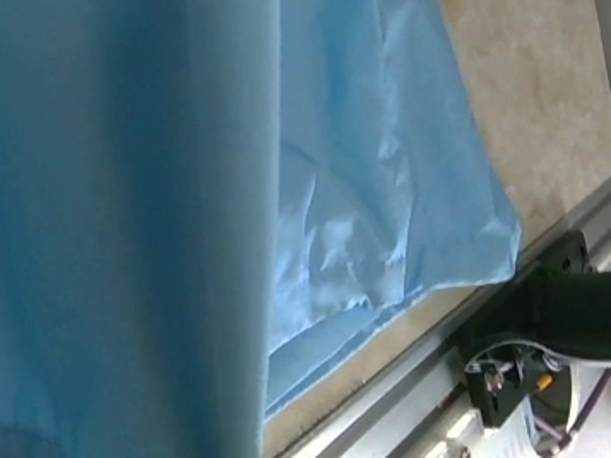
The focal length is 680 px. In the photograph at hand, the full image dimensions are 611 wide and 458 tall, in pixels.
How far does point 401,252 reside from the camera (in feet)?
1.053

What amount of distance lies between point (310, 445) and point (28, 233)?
0.173 metres

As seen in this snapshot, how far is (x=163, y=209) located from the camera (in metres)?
0.191

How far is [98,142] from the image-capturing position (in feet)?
0.613

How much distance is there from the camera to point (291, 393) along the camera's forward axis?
11.37 inches

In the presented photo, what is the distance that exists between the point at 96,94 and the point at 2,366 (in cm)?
8.5

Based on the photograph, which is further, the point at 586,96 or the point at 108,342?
the point at 586,96

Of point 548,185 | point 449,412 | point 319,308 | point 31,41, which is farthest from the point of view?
point 548,185

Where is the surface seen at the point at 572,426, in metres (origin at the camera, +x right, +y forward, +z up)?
(0.200, 0.520, -0.150)

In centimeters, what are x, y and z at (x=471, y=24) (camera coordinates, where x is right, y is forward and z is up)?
(10.6, 45.3, 13.1)

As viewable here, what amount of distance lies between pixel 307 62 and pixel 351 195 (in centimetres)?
6.0

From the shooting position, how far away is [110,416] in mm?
194

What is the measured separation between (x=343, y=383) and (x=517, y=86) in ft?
0.917

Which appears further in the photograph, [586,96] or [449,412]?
[586,96]

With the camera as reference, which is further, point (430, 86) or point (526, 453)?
point (526, 453)

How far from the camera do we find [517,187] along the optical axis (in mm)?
486

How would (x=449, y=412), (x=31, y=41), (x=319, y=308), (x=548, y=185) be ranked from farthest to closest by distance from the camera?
1. (x=548, y=185)
2. (x=449, y=412)
3. (x=319, y=308)
4. (x=31, y=41)

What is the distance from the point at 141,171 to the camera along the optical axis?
0.190 metres

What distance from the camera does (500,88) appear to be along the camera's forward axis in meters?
0.479

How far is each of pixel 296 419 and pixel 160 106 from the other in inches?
6.53

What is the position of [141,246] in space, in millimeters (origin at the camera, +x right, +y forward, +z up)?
(-48, 191, -5)

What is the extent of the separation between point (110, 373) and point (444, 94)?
225mm

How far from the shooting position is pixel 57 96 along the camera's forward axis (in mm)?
183
